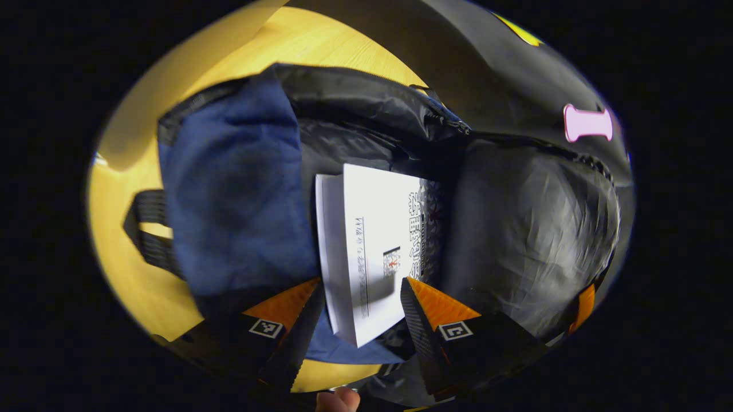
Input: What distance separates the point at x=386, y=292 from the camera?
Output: 14.1 centimetres.
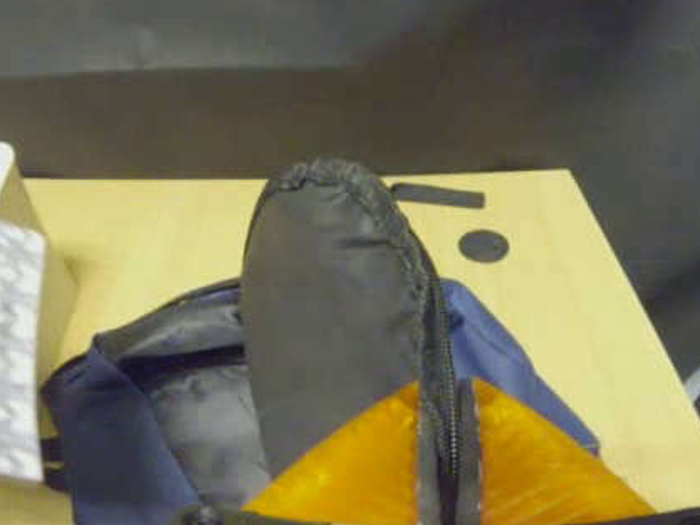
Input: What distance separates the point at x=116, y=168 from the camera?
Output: 74.8 centimetres.
